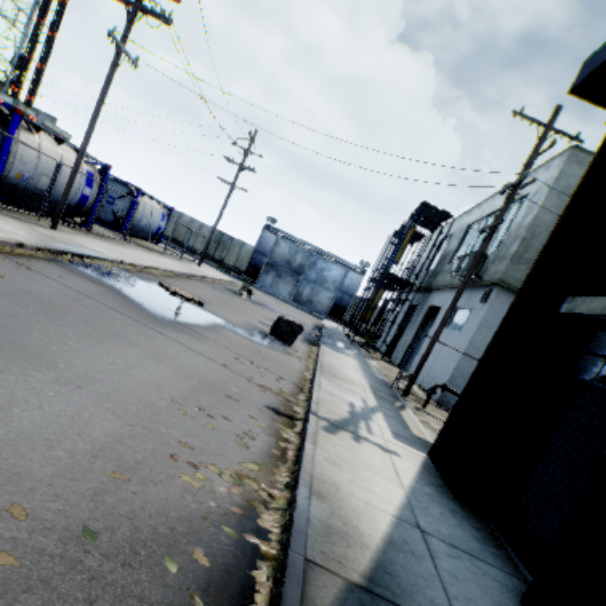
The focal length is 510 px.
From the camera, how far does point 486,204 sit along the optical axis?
27.9 m

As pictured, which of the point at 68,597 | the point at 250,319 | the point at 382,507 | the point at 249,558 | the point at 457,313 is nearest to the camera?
the point at 68,597

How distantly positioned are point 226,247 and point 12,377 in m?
50.6

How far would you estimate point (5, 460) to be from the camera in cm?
349

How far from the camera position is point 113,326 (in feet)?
29.4

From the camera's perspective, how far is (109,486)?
12.5ft

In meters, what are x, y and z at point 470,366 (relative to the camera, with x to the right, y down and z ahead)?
(6.12, 2.43, 19.35)

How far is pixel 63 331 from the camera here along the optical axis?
7.27 m

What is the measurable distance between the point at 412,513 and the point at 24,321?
18.8 feet

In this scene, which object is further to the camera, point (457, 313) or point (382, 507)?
point (457, 313)

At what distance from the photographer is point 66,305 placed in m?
8.84

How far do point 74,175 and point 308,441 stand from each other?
14.1 m

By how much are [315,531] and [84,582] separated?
84.4 inches

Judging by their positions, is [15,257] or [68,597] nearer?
[68,597]

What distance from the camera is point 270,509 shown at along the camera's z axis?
4.78m

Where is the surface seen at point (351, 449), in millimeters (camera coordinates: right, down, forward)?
(722, 2219, 7556)

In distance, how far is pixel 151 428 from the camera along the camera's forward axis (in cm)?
531

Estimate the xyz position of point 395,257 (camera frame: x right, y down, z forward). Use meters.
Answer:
(5.22, -2.46, 30.80)

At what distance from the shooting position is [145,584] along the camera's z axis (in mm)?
2923

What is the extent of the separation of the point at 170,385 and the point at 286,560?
397cm

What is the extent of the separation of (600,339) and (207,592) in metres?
6.27

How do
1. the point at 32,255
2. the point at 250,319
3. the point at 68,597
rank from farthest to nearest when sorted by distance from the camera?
the point at 250,319
the point at 32,255
the point at 68,597

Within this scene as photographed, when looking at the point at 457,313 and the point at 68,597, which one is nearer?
the point at 68,597
